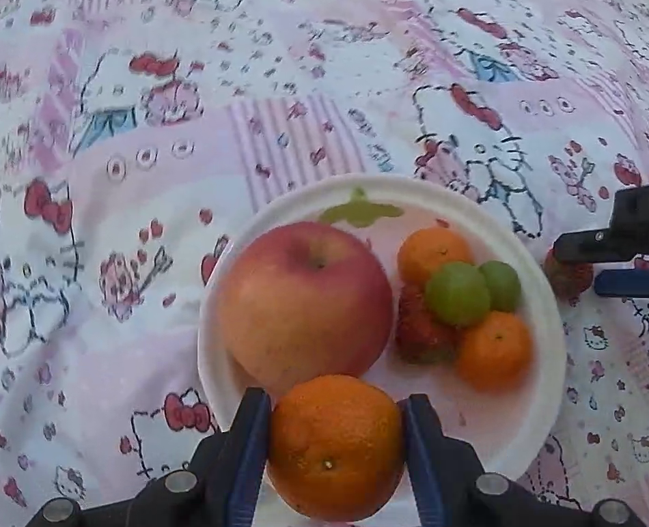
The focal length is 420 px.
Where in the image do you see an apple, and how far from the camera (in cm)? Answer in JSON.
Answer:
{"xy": [305, 308], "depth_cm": 16.2}

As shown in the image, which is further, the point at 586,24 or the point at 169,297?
the point at 586,24

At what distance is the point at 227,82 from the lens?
0.974ft

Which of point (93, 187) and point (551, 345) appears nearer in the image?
point (551, 345)

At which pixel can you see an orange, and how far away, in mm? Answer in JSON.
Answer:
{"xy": [335, 447], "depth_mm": 100}

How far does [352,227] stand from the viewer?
25.8 cm

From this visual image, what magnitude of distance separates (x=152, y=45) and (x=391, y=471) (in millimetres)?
375

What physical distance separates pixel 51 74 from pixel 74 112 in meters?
0.050

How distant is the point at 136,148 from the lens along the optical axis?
0.804ft

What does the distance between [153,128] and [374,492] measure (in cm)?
25.3

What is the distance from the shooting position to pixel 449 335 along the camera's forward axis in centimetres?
20.4

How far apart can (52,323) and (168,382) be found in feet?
0.267

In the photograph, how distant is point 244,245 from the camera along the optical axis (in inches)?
8.95

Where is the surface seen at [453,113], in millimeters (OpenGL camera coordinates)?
(91, 109, -280)

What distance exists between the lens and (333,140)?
10.66 inches

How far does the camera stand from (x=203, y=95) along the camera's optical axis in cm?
28.6

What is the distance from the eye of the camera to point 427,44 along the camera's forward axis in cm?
31.6

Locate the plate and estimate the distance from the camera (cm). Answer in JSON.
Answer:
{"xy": [543, 398], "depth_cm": 19.6}

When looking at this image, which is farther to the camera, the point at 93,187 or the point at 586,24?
the point at 586,24

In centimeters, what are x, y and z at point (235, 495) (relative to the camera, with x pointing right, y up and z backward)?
(-1.8, -4.6, -7.4)
